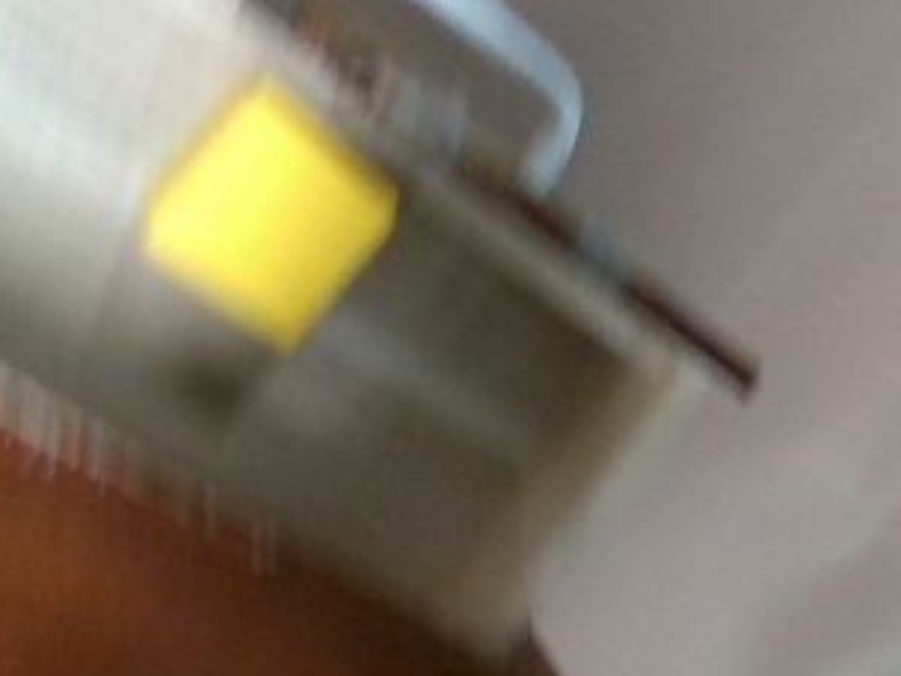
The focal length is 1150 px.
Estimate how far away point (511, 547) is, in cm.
37.4
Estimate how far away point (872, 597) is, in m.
0.652
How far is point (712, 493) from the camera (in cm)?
59.2
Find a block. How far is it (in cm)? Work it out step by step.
Pixel: (271, 211)
Endpoints: (187, 147), (346, 285)
Span in pixels = sqrt((346 - 187)^2 + (285 - 147)^2) = 211 px
Actual span ≈ 5.6 cm
Distance = focal length * actual span / span in pixels = 1150 * 5.6 / 211 = 30.5 cm
